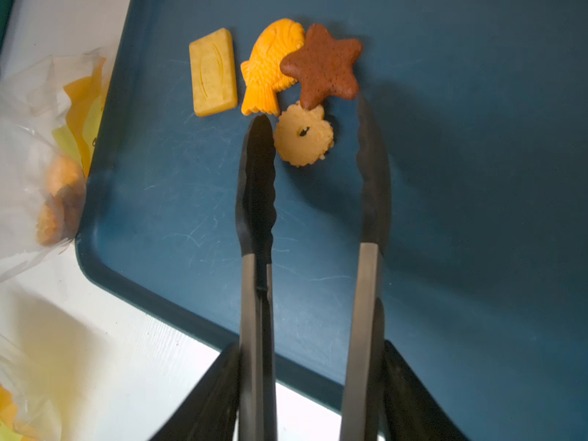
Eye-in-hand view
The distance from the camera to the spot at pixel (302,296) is 0.167 metres.
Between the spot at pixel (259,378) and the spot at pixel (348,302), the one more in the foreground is the spot at pixel (259,378).
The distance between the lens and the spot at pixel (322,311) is 0.162 metres.
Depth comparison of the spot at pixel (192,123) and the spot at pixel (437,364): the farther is the spot at pixel (192,123).
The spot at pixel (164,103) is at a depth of 0.208 metres.
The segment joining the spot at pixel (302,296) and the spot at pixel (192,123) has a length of 0.151 metres.
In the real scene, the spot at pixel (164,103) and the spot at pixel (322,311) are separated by 0.199 metres, point to point.
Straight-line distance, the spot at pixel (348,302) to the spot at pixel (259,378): 0.085 metres.
